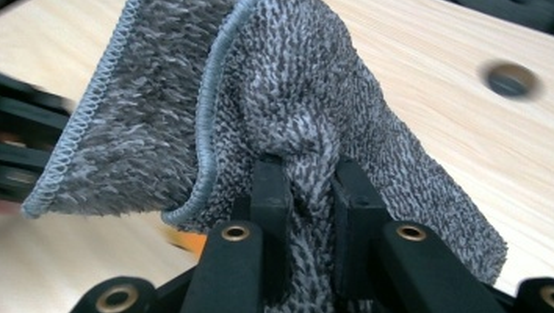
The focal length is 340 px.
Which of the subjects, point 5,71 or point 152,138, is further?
point 5,71

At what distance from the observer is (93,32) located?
0.399 m

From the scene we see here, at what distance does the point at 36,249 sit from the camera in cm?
25.7

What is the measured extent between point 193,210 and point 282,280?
0.119 ft

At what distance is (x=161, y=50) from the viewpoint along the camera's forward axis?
0.308 feet

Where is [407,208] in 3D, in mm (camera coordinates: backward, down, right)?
(-113, 17, 43)

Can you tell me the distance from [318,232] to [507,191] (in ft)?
0.790

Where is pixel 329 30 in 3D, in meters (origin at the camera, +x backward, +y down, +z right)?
(-0.100, -0.037, 0.015)

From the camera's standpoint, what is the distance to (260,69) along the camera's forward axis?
91mm

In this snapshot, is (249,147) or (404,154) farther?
(404,154)

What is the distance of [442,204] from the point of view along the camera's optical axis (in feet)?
0.381

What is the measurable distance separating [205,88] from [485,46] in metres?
0.358

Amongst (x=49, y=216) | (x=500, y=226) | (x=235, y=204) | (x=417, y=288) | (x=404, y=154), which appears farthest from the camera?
(x=49, y=216)

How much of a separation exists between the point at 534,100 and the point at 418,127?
11.1 cm

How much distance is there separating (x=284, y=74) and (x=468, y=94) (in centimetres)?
28.5

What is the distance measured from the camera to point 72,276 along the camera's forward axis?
24.5cm

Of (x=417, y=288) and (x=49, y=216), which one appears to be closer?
(x=417, y=288)

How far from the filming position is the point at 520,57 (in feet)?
1.101

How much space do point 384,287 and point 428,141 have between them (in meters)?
0.246

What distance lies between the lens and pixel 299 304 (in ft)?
0.258

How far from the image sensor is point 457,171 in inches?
10.72

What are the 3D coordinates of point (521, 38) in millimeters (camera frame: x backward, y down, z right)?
(-350, -122, 252)

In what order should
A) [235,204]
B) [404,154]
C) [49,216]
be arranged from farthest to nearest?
[49,216], [404,154], [235,204]
